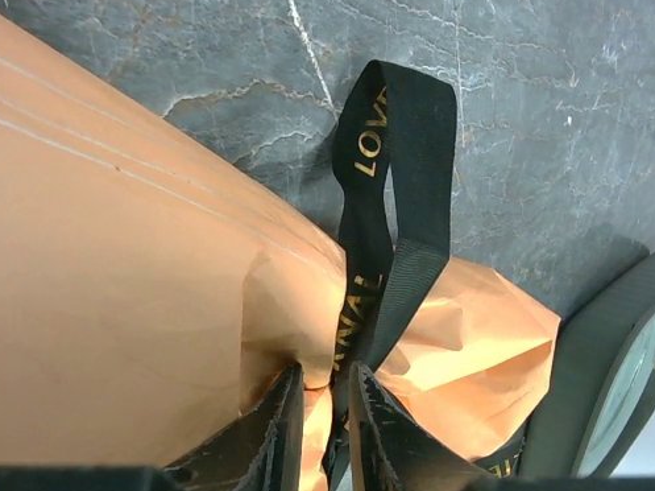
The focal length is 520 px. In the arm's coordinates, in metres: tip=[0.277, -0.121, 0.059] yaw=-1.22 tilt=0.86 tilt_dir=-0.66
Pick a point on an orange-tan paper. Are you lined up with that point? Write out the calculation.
Orange-tan paper: pixel (110, 291)
Where the gripper would land if it went straight down: (304, 365)
Error right in the image ≈ -0.045 m
Error up in the image ≈ 0.034 m
Image right, in the arm's axes = (cos(yaw), sin(yaw)) = (cos(-1.22), sin(-1.22)) = (0.344, -0.939)
Image up, in the arm's axes = (-sin(yaw), cos(yaw)) = (0.939, 0.344)
Move = error right × image right + error up × image up = -0.045 × (0.344, -0.939) + 0.034 × (0.939, 0.344) = (0.016, 0.054) m
Goal = tip + move = (0.277, -0.121) + (0.016, 0.054) = (0.293, -0.067) m
Distance to move = √(0.016² + 0.054²) = 0.056 m
Lined up (within 0.02 m)? 0.056 ≥ 0.02, so no
